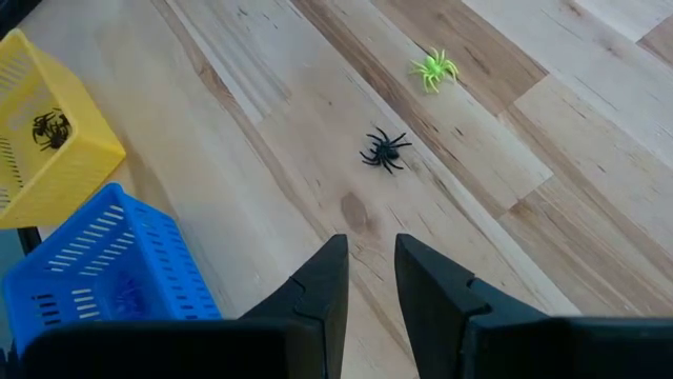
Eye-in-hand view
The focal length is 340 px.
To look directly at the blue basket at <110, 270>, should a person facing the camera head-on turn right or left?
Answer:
right
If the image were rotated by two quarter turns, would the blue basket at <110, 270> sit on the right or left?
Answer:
right
